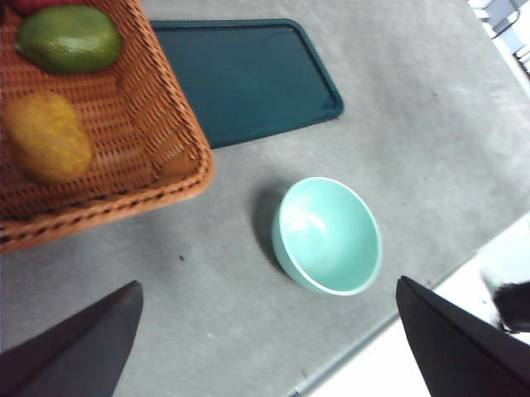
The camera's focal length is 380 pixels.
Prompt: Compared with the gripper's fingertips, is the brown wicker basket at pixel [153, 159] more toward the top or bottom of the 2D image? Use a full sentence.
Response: The brown wicker basket at pixel [153, 159] is nearer the top of the 2D image than the gripper's fingertips.

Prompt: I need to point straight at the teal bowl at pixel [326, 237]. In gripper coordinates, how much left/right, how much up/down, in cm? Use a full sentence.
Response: Aligning the claw with the teal bowl at pixel [326, 237] in the end effector's frame takes 6.3 cm right and 12.2 cm down.

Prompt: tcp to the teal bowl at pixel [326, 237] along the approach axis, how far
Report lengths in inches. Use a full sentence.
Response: The forward offset of the teal bowl at pixel [326, 237] from the gripper's fingertips along the gripper's pointing direction is 11.2 in.

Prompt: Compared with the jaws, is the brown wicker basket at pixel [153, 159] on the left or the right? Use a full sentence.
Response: The brown wicker basket at pixel [153, 159] is positioned to the gripper's left.

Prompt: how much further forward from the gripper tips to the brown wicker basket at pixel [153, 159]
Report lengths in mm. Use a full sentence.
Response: In the gripper's forward direction, the gap from the tips to the brown wicker basket at pixel [153, 159] measures 241 mm.

